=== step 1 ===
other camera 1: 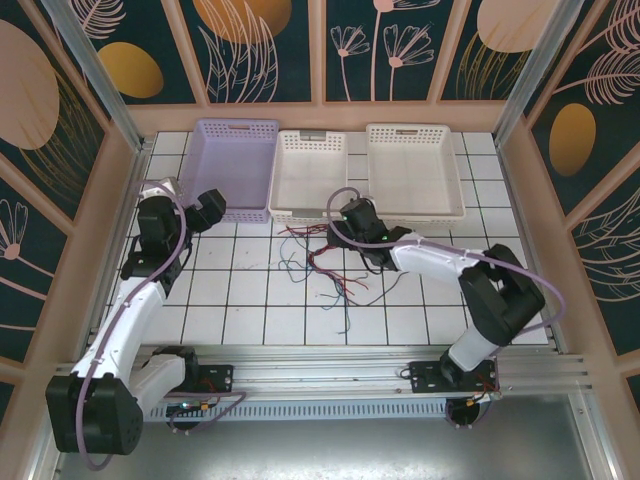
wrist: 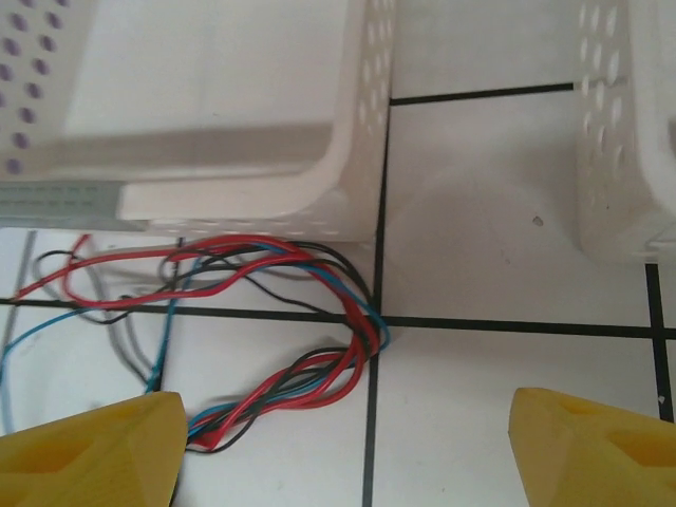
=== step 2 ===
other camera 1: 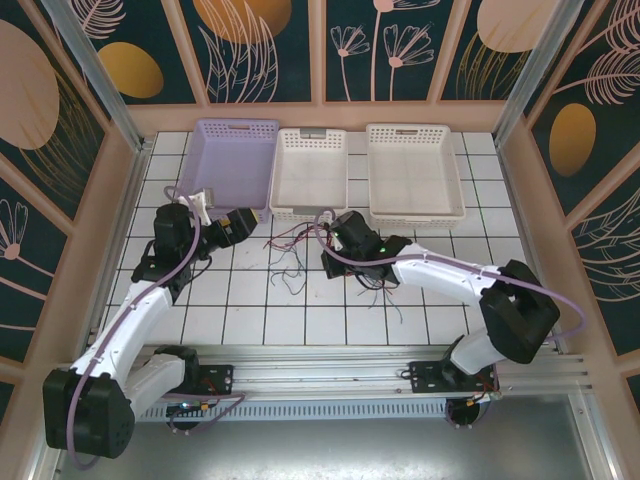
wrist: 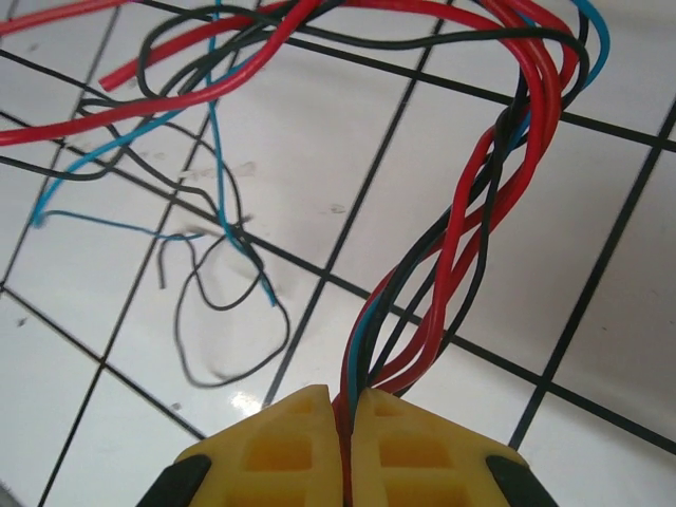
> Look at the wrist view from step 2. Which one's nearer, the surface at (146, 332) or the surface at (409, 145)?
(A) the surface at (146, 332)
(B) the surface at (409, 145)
(B)
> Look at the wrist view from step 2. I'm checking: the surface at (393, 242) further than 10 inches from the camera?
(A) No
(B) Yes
(A)
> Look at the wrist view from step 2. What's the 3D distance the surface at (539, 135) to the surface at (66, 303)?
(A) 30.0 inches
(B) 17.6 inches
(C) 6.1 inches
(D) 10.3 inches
(D)
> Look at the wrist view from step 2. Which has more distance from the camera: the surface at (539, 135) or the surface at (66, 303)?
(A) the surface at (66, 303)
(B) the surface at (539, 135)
(A)
